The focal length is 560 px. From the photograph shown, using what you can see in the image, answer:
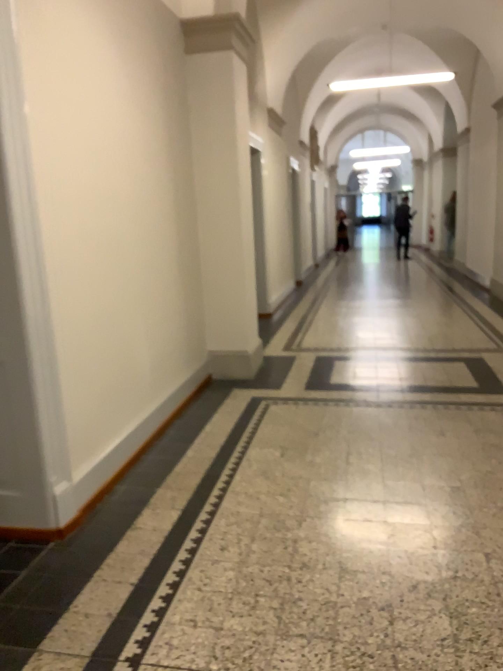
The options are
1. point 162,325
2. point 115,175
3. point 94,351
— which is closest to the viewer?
point 94,351

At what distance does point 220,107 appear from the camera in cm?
471

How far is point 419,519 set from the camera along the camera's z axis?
266 centimetres

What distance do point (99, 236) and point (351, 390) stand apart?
243 centimetres

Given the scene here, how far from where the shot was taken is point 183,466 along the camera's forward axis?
132 inches

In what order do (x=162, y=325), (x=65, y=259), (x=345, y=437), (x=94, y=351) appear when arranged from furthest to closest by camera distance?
1. (x=162, y=325)
2. (x=345, y=437)
3. (x=94, y=351)
4. (x=65, y=259)

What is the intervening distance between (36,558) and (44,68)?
7.26 feet

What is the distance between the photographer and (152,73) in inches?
158

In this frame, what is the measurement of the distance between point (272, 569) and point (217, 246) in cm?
316

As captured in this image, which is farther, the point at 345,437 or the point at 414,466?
the point at 345,437

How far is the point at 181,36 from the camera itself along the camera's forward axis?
468 centimetres

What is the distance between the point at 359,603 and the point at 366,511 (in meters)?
0.67

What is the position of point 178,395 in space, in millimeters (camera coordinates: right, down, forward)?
(-570, 477, 4328)

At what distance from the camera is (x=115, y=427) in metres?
3.32

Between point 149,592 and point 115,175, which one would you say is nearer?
point 149,592

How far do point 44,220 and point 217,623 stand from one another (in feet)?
6.09

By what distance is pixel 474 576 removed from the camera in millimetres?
2240

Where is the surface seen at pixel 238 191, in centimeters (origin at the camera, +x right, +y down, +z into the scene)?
(-12, -124, 491)

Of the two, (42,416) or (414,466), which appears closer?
(42,416)

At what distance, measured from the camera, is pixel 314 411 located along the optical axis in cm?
419

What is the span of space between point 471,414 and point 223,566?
2.35m

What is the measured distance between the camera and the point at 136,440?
3529 millimetres

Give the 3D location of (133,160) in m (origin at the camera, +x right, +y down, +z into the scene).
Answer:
(-0.77, -1.12, 3.64)
